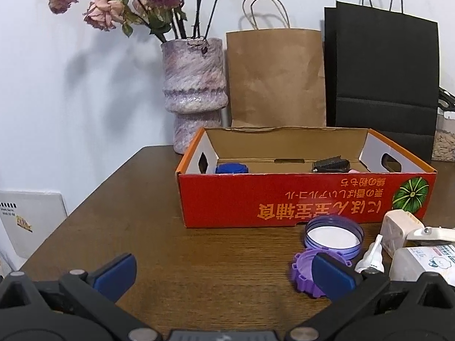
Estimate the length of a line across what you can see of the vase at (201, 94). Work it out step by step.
Physical size ≈ 12.1 cm
Edges: (165, 98), (225, 92)
Size in pixels = √((225 - 165)² + (98 - 92)²) = 60 px
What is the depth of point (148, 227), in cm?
32.9
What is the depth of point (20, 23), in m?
0.55
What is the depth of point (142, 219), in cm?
34.6
